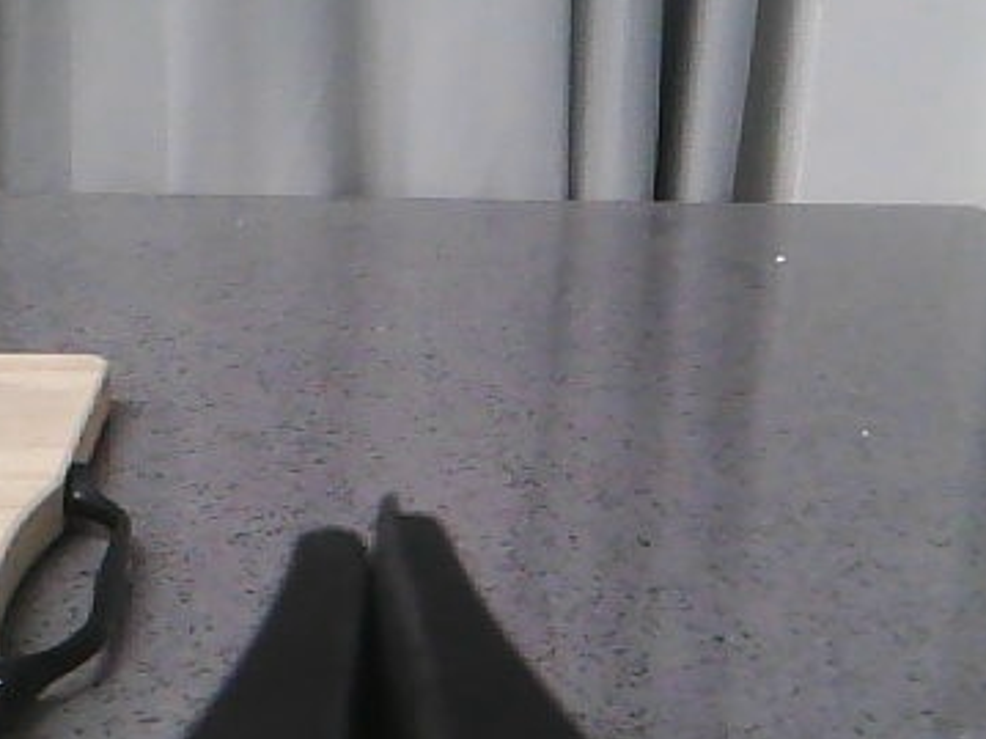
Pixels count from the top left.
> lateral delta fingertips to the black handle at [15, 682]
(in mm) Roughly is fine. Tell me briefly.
Estimate: 77 mm left.
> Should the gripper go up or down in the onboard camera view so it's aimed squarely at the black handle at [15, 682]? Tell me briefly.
Should be down.
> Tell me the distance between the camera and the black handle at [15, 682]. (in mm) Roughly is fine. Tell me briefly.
About 289 mm from the camera.
